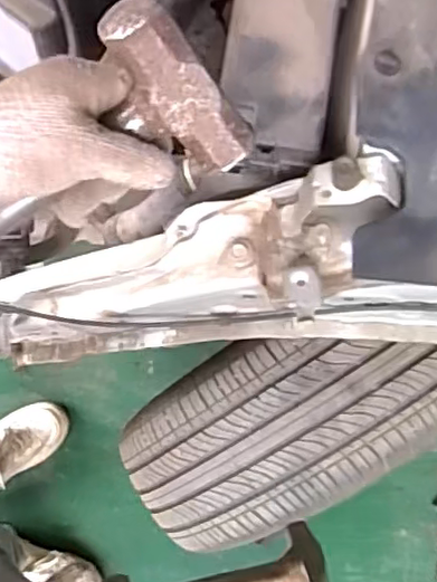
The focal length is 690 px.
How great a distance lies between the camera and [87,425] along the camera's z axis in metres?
1.338

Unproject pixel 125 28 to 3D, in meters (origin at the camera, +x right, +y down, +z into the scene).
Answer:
(-0.049, -0.139, 0.388)

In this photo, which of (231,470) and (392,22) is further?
(231,470)

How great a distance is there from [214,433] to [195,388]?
5.7cm

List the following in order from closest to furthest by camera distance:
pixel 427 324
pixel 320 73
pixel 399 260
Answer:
1. pixel 399 260
2. pixel 320 73
3. pixel 427 324

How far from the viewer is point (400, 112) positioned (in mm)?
475

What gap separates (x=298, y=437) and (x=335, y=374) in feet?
0.257

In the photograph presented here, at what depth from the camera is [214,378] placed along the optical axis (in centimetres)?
76.3

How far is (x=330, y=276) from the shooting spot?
1.677 ft

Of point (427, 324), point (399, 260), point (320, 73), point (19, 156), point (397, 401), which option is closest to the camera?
point (19, 156)

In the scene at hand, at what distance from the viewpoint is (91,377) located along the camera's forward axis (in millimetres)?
1351

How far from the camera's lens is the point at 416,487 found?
1.292 m

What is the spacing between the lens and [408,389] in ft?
2.318

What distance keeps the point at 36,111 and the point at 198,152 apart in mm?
98

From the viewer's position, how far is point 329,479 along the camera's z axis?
0.718 meters

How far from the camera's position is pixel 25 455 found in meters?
1.233

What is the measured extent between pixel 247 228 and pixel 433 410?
1.035ft

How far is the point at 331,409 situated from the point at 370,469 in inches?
3.08

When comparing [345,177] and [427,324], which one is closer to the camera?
[345,177]

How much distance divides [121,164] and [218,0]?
0.349 metres

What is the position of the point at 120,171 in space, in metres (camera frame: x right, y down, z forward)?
(-0.057, -0.068, 0.414)

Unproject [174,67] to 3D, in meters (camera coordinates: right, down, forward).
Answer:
(-0.024, -0.124, 0.404)

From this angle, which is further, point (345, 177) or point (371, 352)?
point (371, 352)
